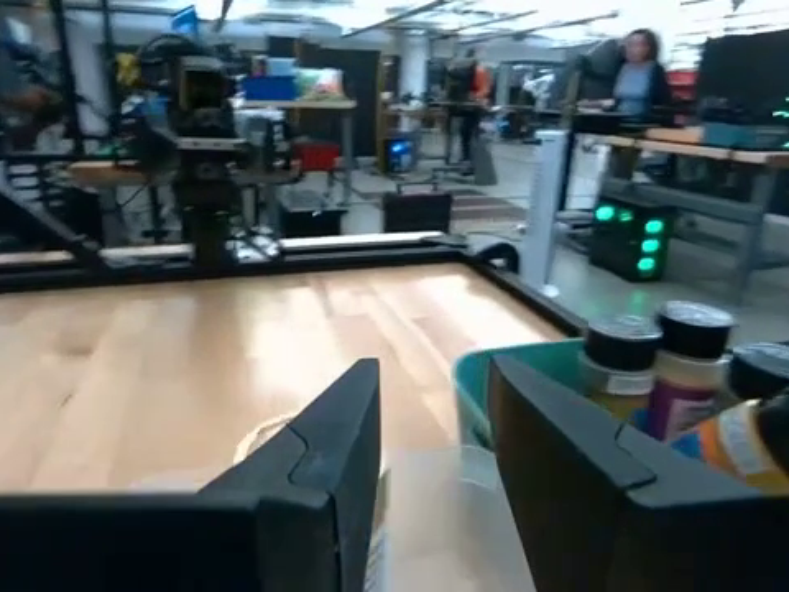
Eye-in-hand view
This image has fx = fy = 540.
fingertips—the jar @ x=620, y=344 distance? It measures 25.0 centimeters.
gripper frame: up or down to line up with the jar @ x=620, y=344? The gripper should go down.
